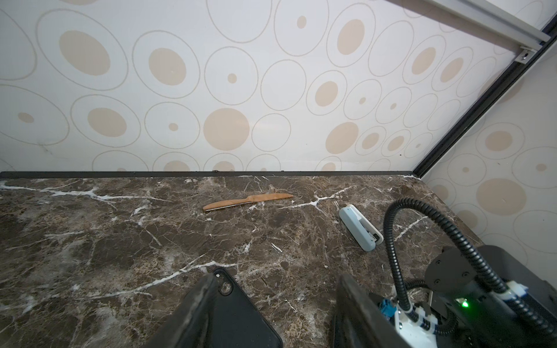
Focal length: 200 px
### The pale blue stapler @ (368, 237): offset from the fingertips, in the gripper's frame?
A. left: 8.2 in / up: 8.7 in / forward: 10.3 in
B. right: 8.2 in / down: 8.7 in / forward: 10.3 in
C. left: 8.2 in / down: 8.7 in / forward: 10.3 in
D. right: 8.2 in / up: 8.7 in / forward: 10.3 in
B

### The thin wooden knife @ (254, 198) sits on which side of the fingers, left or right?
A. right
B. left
B

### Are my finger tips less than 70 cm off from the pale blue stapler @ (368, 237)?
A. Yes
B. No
A

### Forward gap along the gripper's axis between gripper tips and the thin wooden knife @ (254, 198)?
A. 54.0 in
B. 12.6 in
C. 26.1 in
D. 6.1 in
B

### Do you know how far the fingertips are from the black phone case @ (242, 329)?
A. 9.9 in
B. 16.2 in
A

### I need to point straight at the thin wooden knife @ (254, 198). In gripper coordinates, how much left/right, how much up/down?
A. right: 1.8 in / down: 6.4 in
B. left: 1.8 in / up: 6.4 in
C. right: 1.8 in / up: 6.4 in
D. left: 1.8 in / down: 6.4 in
D

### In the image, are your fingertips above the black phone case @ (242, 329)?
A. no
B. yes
B

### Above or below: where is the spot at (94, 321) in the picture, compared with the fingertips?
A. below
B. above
A

